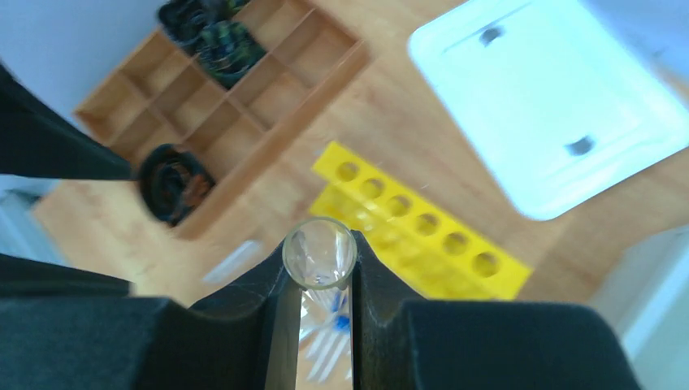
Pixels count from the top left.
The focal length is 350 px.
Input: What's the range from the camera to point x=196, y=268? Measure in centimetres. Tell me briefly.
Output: About 46.0 centimetres from the camera.
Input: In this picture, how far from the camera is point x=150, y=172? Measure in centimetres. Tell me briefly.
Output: It's 42.6 centimetres away.
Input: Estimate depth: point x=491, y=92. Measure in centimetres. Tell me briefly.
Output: Depth: 44.4 centimetres.
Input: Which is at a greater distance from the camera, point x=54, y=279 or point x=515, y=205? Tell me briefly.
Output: Farther: point x=515, y=205
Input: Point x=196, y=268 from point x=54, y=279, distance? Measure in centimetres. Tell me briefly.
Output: 31.0 centimetres or so.
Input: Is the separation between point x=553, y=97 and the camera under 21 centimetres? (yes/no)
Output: No
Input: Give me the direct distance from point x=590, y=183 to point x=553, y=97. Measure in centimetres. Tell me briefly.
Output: roughly 11.5 centimetres
